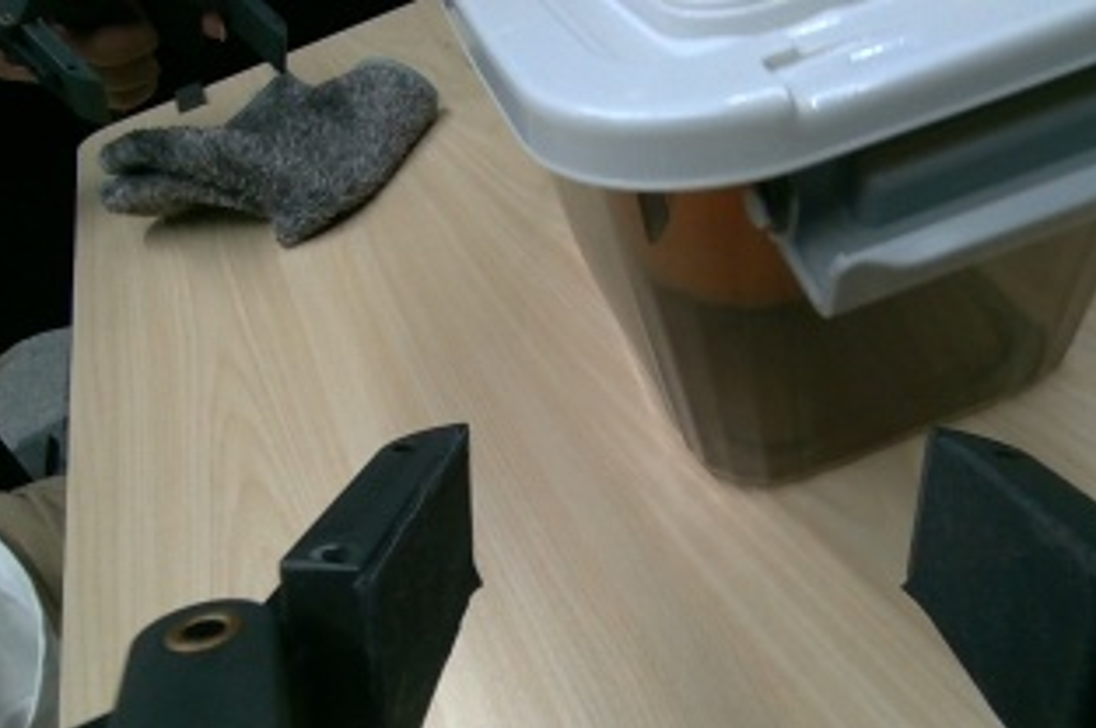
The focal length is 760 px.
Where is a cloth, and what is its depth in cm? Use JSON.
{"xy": [292, 141], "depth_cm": 41.7}
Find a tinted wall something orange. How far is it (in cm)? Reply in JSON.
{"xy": [702, 246], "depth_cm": 15.8}
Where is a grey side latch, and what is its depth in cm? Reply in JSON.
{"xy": [1034, 173], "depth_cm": 13.4}
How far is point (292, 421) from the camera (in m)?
0.30
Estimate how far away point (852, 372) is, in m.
0.20
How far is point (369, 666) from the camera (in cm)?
6.9
